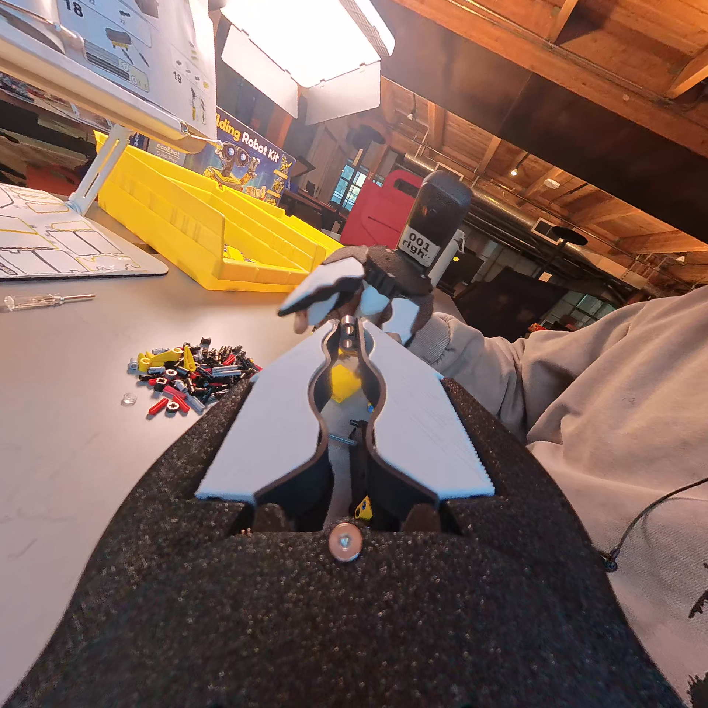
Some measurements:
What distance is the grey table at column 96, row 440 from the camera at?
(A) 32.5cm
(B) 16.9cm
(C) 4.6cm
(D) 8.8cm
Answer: B
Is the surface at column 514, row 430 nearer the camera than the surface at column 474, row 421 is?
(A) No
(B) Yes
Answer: A
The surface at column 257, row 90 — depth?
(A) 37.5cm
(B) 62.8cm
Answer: B
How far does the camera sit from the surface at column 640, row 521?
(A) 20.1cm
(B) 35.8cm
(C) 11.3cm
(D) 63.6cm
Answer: A
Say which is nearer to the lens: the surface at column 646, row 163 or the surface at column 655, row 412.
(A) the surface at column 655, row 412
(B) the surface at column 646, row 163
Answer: A
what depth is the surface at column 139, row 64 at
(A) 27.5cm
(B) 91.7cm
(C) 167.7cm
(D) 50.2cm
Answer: A
